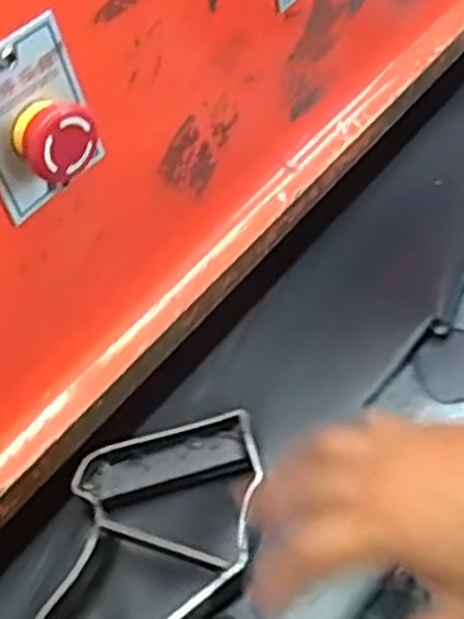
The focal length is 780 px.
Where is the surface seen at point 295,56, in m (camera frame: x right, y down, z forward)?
(0.042, -0.167, 0.494)

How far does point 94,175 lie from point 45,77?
69mm

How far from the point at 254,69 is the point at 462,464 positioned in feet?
0.841

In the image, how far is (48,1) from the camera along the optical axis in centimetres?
33.0

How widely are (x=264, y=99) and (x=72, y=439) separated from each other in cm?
24.0

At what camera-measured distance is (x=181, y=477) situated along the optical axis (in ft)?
1.607

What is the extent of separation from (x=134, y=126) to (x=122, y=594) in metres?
0.263

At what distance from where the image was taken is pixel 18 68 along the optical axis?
334 mm

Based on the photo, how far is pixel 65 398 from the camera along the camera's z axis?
0.467 metres

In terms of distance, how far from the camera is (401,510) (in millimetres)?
354

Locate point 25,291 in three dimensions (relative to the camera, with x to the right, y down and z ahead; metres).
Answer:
(-0.110, -0.011, 0.417)

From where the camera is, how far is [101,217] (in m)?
0.428

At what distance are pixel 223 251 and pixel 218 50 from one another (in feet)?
0.445

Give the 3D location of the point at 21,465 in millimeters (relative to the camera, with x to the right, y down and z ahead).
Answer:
(-117, 83, 452)

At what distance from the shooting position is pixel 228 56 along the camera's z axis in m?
0.447

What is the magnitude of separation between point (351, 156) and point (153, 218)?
178 mm

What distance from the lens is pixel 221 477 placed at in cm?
49.2

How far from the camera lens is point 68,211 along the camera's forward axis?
1.340 ft
